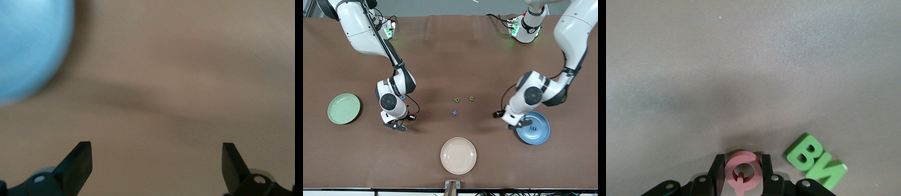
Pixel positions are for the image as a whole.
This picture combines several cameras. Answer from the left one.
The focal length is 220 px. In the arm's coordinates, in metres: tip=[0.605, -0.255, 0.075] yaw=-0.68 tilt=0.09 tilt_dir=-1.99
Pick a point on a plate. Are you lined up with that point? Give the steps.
Plate: pixel (21, 18)
Spot straight below the gripper: (159, 114)
Offset right in the image ≈ -0.130 m
Offset up in the image ≈ 0.107 m
Image right, in the arm's axes = (cos(yaw), sin(yaw)) = (cos(-0.68), sin(-0.68)) = (0.778, -0.629)
Image up, in the arm's axes = (-sin(yaw), cos(yaw)) = (0.629, 0.778)
Move = offset right * image right + offset up * image up = -0.130 * (0.778, -0.629) + 0.107 * (0.629, 0.778) = (-0.034, 0.165) m
Target = tip + move = (0.605, -0.255) + (-0.034, 0.165) = (0.571, -0.090) m
Distance to move = sqrt((-0.034)^2 + 0.165^2) = 0.168 m
Lined up (within 0.02 m)? 0.168 >= 0.02, so no
